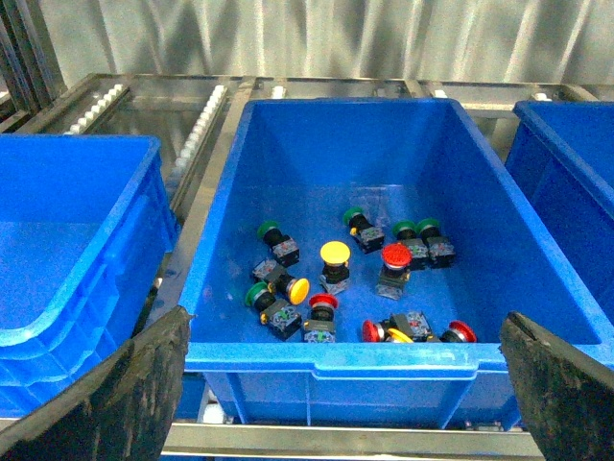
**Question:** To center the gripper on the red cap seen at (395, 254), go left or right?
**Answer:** Right

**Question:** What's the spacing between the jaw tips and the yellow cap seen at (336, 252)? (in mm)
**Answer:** 435 mm

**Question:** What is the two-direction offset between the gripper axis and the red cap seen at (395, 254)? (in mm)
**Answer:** Right by 114 mm, down by 214 mm

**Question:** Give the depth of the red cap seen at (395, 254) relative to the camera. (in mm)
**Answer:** 525 mm

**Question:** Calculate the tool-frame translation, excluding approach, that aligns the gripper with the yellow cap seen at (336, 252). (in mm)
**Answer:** Right by 33 mm, down by 218 mm

